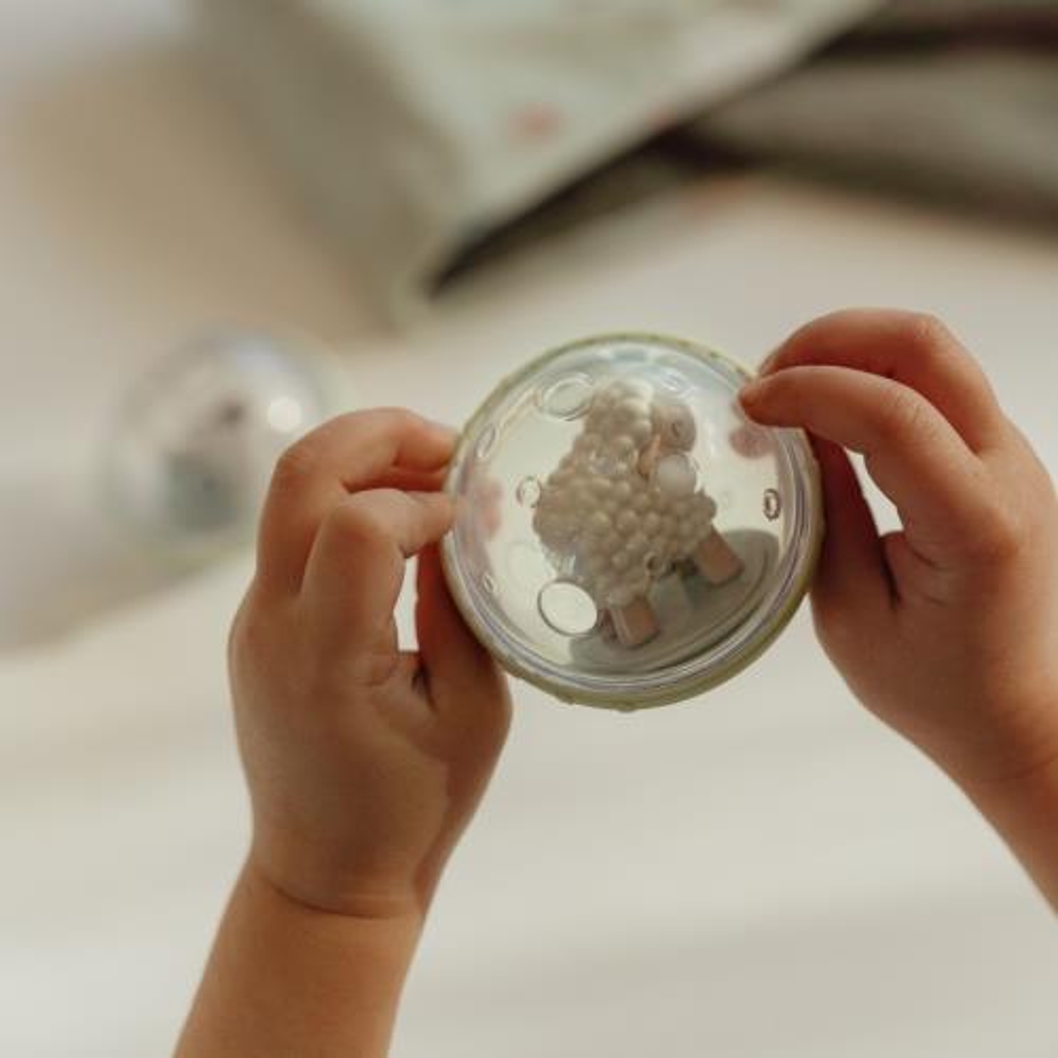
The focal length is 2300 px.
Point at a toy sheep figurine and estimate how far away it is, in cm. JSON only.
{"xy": [631, 506], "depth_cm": 41.1}
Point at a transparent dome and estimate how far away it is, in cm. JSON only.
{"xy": [629, 521], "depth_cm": 41.0}
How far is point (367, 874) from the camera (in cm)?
44.7
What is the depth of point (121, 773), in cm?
57.5
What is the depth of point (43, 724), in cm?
58.3
